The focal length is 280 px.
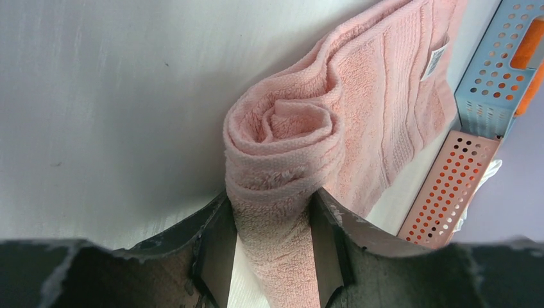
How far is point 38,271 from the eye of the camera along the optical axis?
3.2 centimetres

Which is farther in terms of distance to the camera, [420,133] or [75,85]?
[420,133]

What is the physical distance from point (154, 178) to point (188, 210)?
27mm

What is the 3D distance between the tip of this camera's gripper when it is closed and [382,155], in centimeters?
13.0

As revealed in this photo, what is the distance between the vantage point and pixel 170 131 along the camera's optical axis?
4.33 inches

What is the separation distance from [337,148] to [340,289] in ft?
0.232

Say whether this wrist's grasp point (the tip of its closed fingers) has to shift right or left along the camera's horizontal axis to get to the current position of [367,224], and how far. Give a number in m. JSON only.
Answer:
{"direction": "right", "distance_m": 0.032}

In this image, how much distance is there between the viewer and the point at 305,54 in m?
0.148

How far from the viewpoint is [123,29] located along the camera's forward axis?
0.085m

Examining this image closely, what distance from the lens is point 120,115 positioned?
9.4 centimetres

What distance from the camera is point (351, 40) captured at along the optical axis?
15.5cm

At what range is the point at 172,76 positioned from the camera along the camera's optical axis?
102mm

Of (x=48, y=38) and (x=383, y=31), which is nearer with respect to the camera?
(x=48, y=38)

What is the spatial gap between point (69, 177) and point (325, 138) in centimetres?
9.8

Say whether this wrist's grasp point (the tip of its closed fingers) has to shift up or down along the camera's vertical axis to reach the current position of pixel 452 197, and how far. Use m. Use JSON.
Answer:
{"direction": "down", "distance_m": 0.063}

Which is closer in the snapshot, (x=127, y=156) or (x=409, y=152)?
(x=127, y=156)

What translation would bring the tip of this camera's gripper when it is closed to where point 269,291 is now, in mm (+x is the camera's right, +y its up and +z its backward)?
(-2, -61, -10)

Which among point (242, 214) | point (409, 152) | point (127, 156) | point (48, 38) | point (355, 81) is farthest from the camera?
point (409, 152)

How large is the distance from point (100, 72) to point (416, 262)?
9.7 centimetres

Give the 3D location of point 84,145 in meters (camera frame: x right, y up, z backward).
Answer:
(-0.062, 0.003, -0.089)

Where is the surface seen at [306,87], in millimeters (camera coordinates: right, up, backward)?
(15, 34, -138)

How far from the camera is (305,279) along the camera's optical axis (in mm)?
155

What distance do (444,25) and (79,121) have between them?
0.264 metres

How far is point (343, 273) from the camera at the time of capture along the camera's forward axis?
0.236 ft

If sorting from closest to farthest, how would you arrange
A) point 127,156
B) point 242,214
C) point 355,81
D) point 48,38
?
point 48,38
point 127,156
point 242,214
point 355,81

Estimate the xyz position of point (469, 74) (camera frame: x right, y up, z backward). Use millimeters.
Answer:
(307, 127, -435)

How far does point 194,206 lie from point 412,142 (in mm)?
225
